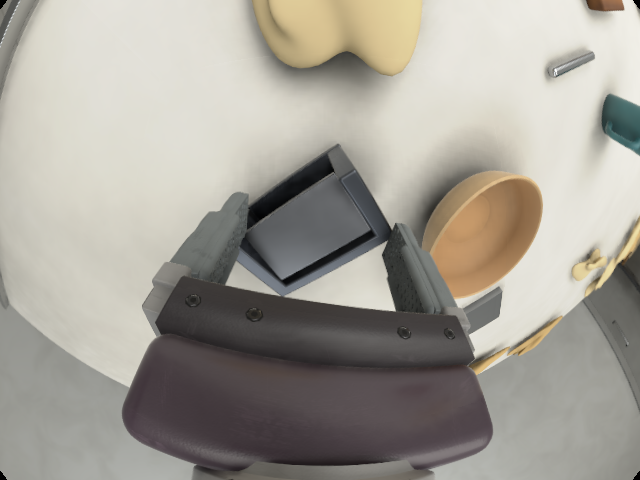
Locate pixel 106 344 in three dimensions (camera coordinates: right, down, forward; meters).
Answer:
(-0.482, 0.236, 0.344)

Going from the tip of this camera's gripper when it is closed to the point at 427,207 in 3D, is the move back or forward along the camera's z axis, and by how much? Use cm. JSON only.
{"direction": "forward", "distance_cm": 5.9}

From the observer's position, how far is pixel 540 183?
0.204 meters

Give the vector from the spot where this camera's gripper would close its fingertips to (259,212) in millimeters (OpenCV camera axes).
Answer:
(-50, -14, 39)

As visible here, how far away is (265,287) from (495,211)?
27.2 centimetres

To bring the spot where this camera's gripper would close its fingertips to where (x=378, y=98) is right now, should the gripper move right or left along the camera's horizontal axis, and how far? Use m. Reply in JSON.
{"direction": "right", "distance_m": 0.043}

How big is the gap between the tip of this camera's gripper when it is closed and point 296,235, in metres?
0.017

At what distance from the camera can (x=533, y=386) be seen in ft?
4.731

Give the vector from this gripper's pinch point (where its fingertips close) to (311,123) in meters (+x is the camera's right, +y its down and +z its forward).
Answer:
(-0.006, -0.075, 0.003)

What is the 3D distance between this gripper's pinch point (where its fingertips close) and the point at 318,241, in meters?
0.012

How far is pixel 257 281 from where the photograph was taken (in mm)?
250

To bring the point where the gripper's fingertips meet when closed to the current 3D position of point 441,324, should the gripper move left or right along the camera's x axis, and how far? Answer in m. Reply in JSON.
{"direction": "right", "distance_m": 0.040}

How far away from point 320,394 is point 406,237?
111mm

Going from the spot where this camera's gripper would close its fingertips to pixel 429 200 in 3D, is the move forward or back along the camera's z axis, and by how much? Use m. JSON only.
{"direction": "forward", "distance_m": 0.055}

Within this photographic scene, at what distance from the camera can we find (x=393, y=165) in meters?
0.183

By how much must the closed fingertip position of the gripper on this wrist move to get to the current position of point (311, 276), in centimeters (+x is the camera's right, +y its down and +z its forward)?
(-0.6, 3.6, 2.0)

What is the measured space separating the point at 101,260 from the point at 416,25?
380 mm

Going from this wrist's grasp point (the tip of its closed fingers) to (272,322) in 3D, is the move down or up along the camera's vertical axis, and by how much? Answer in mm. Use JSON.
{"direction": "down", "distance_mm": 31}

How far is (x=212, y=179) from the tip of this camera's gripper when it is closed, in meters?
0.097

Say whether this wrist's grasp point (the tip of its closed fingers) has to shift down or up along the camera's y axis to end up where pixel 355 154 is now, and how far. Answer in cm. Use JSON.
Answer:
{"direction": "up", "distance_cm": 5.7}
